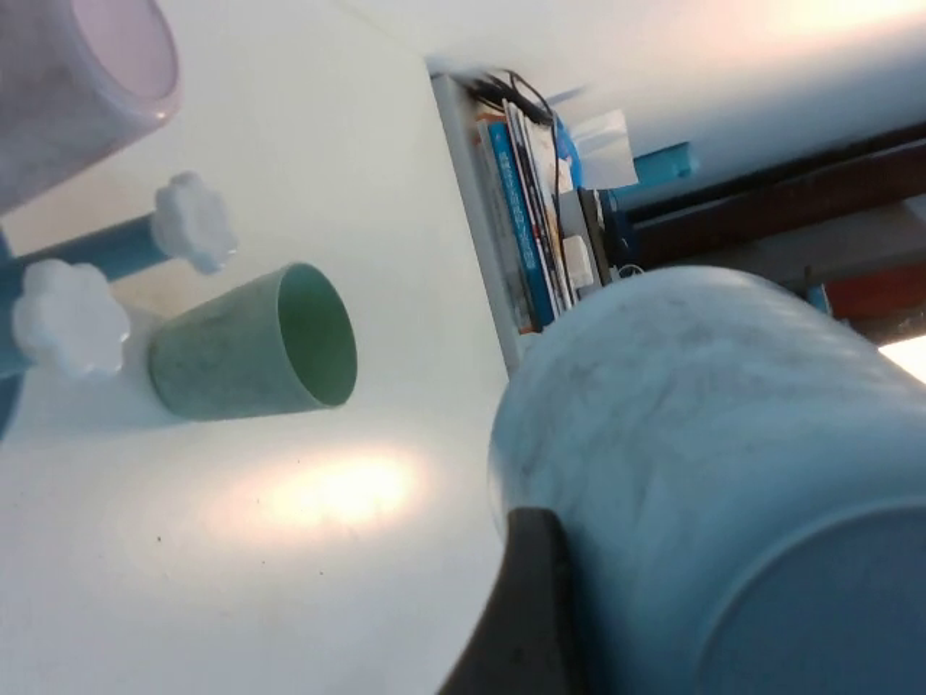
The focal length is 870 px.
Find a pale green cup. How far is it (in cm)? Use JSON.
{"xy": [268, 348], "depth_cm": 40.9}
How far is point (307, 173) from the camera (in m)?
0.696
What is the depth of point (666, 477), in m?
0.099
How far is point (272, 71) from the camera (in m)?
0.691
